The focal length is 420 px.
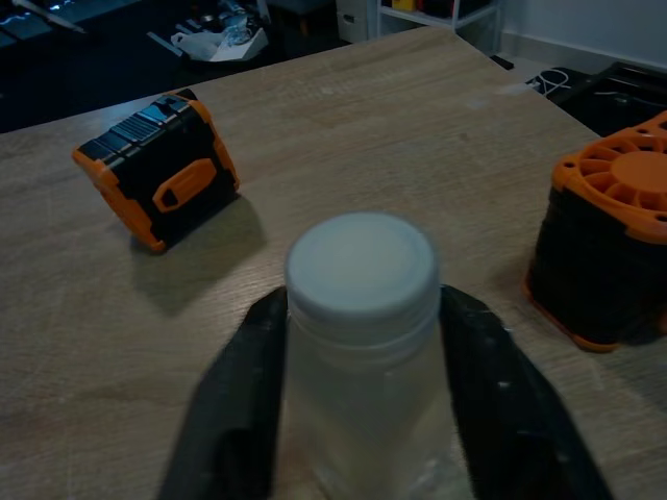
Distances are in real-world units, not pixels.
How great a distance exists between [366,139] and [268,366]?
0.313 meters

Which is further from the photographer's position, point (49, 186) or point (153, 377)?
point (49, 186)

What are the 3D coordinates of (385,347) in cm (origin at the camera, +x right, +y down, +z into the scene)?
(1.1, 2.0, 8.8)

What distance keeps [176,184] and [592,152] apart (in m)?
0.244

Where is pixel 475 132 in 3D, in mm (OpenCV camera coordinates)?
(117, -98, 340)

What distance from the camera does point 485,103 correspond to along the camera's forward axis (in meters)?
0.371

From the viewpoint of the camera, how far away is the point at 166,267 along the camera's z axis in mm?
288

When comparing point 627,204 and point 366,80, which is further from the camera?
point 366,80

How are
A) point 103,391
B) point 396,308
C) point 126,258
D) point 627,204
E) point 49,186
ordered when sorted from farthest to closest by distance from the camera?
1. point 49,186
2. point 126,258
3. point 103,391
4. point 627,204
5. point 396,308

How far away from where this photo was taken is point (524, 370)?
0.073 m

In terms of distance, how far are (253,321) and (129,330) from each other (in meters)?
0.201

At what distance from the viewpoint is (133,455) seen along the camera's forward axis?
194 millimetres

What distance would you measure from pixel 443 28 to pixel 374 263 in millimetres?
512

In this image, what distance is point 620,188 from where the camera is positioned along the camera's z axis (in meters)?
0.159

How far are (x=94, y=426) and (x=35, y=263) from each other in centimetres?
17.1

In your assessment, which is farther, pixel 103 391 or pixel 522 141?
pixel 522 141

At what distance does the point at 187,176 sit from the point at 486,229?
204 millimetres

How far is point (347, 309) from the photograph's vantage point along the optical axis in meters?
0.084

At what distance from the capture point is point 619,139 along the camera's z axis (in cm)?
17.7

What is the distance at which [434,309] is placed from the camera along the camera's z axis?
0.091 meters

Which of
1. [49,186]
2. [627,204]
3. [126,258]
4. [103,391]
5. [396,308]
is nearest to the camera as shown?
[396,308]

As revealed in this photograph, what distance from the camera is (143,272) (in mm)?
288

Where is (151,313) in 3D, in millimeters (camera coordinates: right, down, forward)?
(-114, 39, 259)
